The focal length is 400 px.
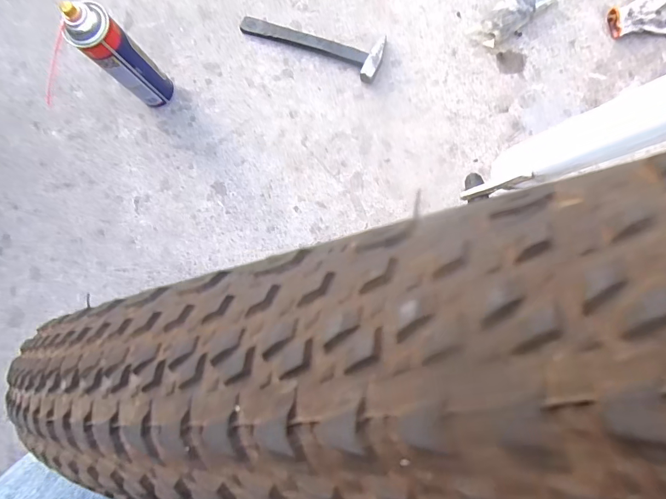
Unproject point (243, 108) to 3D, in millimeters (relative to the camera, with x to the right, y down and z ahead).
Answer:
(-164, -260, 723)

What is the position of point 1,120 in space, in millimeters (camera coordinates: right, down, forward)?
(-620, -242, 745)

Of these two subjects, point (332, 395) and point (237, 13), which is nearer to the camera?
point (332, 395)

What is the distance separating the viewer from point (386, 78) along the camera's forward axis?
701 mm

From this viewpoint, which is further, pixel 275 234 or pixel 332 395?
pixel 275 234

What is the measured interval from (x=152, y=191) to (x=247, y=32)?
0.34 m

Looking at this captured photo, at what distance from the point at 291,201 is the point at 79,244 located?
40.5 centimetres

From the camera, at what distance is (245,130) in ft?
2.37

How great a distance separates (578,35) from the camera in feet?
2.24

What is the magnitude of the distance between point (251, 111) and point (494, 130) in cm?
43.6

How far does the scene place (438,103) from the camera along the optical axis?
69.5cm

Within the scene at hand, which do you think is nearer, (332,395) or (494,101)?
(332,395)

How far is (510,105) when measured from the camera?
2.255 ft

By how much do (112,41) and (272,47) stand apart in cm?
26.8

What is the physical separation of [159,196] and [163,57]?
0.26m

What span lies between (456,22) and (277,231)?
1.622 ft

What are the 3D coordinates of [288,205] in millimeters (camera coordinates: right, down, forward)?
(-80, -80, 711)

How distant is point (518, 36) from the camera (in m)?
0.69

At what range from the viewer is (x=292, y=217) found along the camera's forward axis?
70.9cm

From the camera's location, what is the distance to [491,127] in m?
0.69

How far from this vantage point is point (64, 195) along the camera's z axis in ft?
2.43
